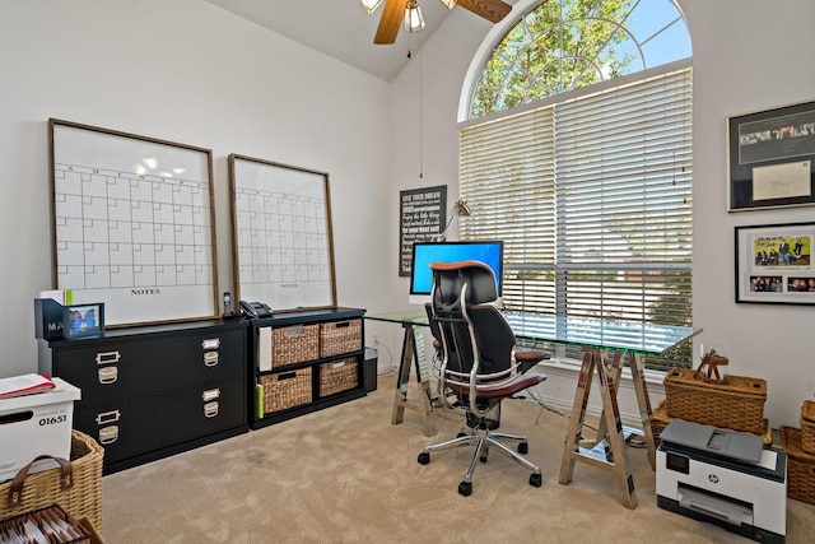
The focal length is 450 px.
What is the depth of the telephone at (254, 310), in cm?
314.3
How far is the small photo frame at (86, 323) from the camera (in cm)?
236.5
